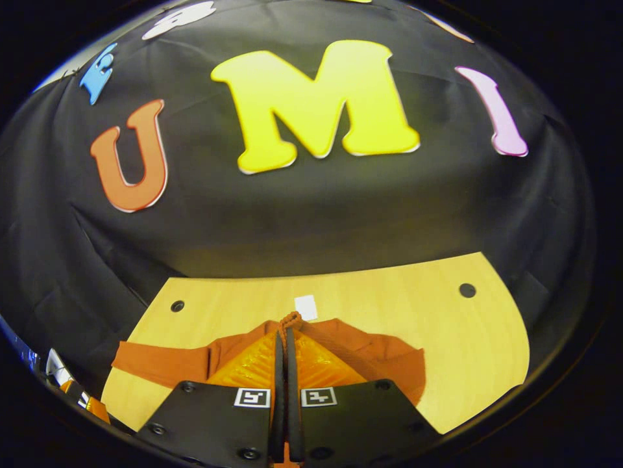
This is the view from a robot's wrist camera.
Tell me the distance between the camera and the surface at [425, 196].
A) 42.3 cm
B) 80.7 cm
C) 154.0 cm
D) 293.9 cm
A)
what depth is the surface at [276, 339] at
A) 11.8 cm
B) 56.6 cm
C) 25.8 cm
A)
The surface at [262, 155] nearer to the lens than the surface at [141, 240]?
A) No
B) Yes
B)
How far away does the surface at [244, 281] sit from the point where this was shot?
A) 112.8 cm
B) 62.3 cm
C) 204.5 cm
B)
Between the surface at [275, 84] and the surface at [363, 207], which is nearer the lens?
A) the surface at [363, 207]
B) the surface at [275, 84]
B)
How far is the surface at [262, 155] located from the surface at [425, 196]?
A) 65.7 cm
B) 36.9 cm
C) 117.0 cm
B)
What is the true 3D distance from the surface at [363, 207] to the surface at [141, 240]?
A) 45.2 cm
B) 64.7 cm
B)
